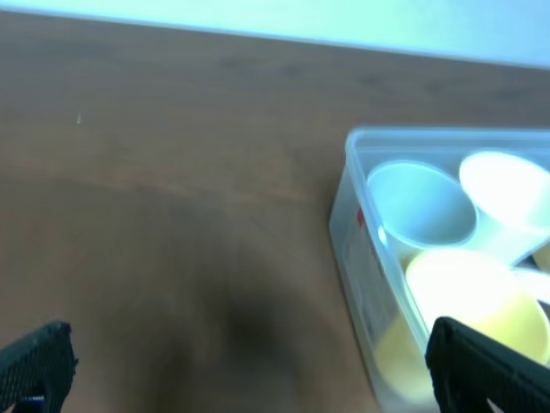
The gap between the jaw tips and the container near (392, 328) is about 5.5 inches.
